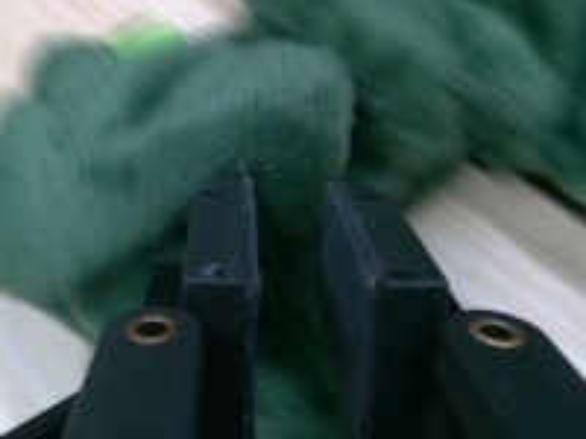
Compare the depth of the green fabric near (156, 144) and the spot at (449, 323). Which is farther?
I'd go with the green fabric near (156, 144).
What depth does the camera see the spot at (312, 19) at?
Looks like 14.7 centimetres.
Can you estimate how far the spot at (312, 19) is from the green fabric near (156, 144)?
6.4 centimetres or so.
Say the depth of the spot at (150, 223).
10.1 centimetres or so.
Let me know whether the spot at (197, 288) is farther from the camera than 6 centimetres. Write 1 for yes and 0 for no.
1
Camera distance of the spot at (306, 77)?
The camera is 10.9 centimetres from the spot at (306, 77).
